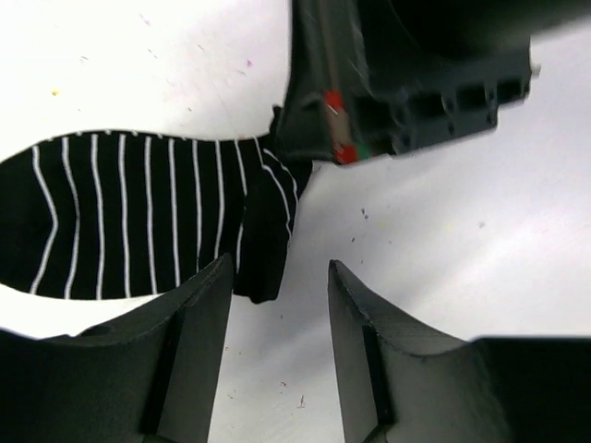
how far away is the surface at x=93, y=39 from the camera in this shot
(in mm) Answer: 181
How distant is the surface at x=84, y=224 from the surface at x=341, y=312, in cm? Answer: 13.9
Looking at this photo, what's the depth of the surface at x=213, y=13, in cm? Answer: 19.2
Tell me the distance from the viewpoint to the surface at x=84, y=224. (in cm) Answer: 17.6
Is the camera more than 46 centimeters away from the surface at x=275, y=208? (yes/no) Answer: No
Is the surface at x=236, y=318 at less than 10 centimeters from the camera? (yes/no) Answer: No
